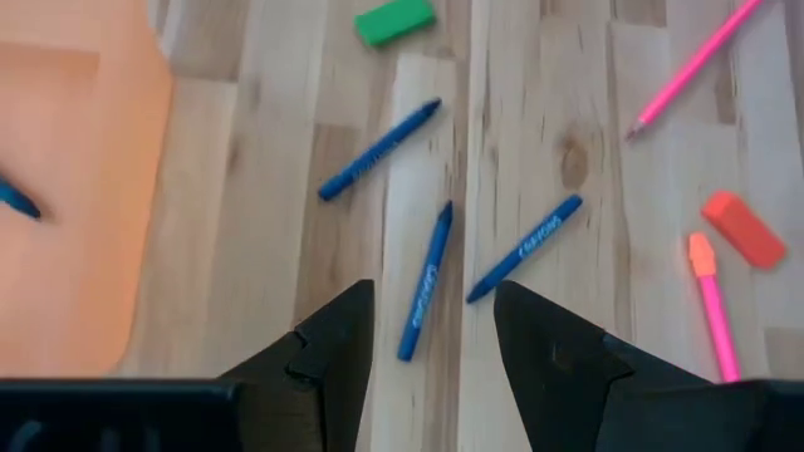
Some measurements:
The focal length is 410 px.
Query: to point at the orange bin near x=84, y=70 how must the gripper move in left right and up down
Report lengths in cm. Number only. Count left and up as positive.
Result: +18.3, +6.2
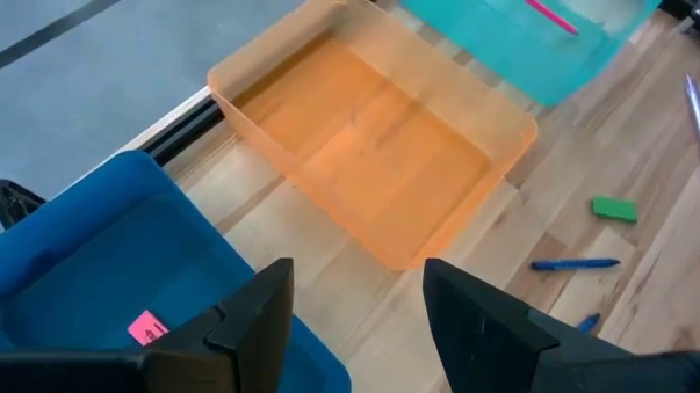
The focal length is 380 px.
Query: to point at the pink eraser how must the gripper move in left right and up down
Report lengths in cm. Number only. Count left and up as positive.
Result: +16.1, -13.9
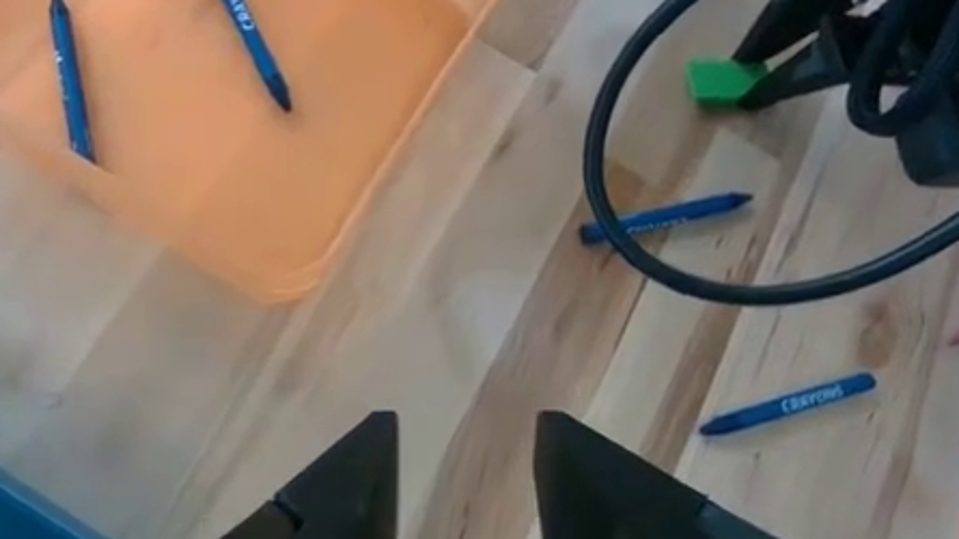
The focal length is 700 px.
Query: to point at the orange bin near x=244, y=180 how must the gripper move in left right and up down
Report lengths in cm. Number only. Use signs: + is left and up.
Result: +8.0, +1.4
